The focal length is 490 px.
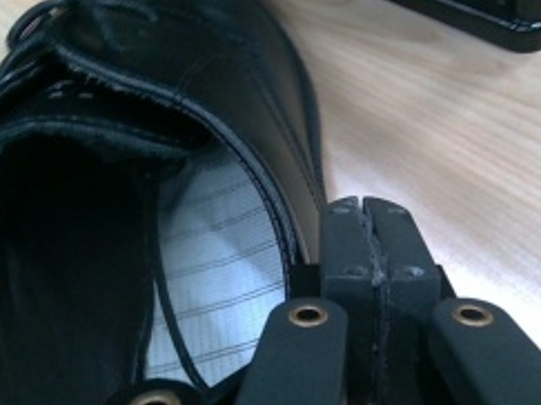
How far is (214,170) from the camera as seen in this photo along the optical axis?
0.682 ft

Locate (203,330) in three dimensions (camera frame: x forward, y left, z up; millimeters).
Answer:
(189, 25, -49)

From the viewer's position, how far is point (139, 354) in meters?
0.19

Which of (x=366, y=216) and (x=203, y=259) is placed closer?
(x=366, y=216)

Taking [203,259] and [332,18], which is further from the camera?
[332,18]

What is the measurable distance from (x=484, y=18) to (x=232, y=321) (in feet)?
0.52

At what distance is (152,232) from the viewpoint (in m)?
0.21

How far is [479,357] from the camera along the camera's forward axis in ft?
0.20

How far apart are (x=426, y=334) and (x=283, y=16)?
20.5cm

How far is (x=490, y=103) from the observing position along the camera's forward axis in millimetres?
187

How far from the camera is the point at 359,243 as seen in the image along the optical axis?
9.0cm

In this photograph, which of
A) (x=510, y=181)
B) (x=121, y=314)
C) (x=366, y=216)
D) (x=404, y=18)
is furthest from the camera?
(x=404, y=18)

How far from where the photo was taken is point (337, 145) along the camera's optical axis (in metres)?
0.20

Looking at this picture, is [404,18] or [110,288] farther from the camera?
[404,18]

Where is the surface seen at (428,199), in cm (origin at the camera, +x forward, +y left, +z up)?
(17.9, -6.0, 0.1)

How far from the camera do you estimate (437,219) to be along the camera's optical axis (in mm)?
174

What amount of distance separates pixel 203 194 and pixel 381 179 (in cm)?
7.5

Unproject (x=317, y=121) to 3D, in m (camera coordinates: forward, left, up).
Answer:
(0.209, -0.021, 0.035)

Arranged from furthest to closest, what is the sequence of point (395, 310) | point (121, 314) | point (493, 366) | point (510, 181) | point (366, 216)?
point (121, 314) → point (510, 181) → point (366, 216) → point (395, 310) → point (493, 366)

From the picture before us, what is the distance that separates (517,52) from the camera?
193 millimetres

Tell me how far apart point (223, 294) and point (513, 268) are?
108 mm

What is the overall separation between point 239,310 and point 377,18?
0.15 meters

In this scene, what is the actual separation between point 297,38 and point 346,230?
16.4 cm
